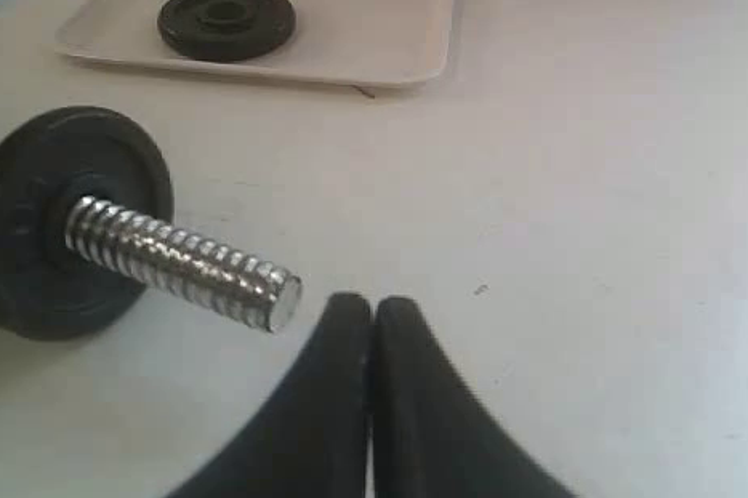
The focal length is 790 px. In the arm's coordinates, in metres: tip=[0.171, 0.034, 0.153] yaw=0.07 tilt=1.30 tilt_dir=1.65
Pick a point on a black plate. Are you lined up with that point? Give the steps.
Black plate: at (226, 23)
Spot straight below the gripper: below the picture
Offset right in the picture ≈ -0.098 m
Offset up in the picture ≈ 0.391 m
Picture right, in the arm's axes = (cos(yaw), sin(yaw)) = (cos(0.07), sin(0.07)) = (0.998, 0.070)
Picture up, in the arm's axes = (-sin(yaw), cos(yaw)) = (-0.070, 0.998)
Move = offset right × picture right + offset up × picture up = -0.098 × (0.998, 0.070) + 0.391 × (-0.070, 0.998) = (-0.125, 0.383) m
Goal = tip + move = (0.171, 0.034) + (-0.125, 0.383) = (0.046, 0.417) m
Length of the move = √((-0.125)² + 0.383²) = 0.403 m
Lined up (within 0.02 m)? 0.403 ≥ 0.02, so no
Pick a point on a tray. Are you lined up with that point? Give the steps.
Tray: at (415, 28)
Spot straight below the gripper: below the picture
Offset right in the picture ≈ 0.029 m
Offset up in the picture ≈ 0.412 m
Picture right, in the arm's axes = (cos(yaw), sin(yaw)) = (cos(0.07), sin(0.07)) = (0.998, 0.070)
Picture up, in the arm's axes = (-sin(yaw), cos(yaw)) = (-0.070, 0.998)
Move = offset right × picture right + offset up × picture up = 0.029 × (0.998, 0.070) + 0.412 × (-0.070, 0.998) = (0.000, 0.413) m
Goal = tip + move = (0.171, 0.034) + (0.000, 0.413) = (0.171, 0.447) m
Length of the move = √(0.000² + 0.413²) = 0.413 m
Lined up (within 0.02 m)? 0.413 ≥ 0.02, so no
